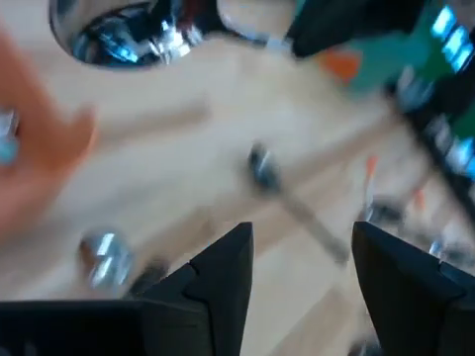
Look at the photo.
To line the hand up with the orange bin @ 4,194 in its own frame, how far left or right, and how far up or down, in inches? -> Shift 9.0 inches to the left and 1.7 inches down.
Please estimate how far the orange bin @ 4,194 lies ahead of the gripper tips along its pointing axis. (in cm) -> Still 14.0 centimeters.
